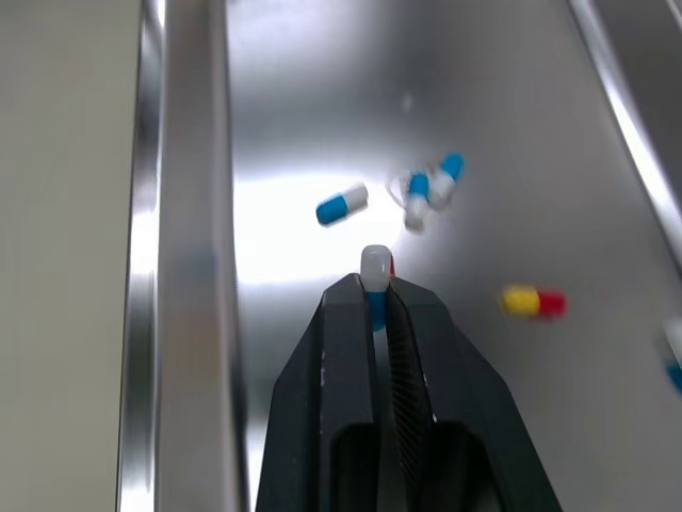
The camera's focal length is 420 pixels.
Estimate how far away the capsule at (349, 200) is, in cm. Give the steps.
Actual size ≈ 2.1 cm
Edge pixels: (317, 217), (367, 192)
Apparent size = √((367 - 317)² + (217 - 192)²) = 56 px
Depth = focal length × actual size / apparent size = 420 × 2.1 / 56 = 15.8 cm
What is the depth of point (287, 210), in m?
0.16
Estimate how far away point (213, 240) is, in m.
0.15
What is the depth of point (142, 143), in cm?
17.0
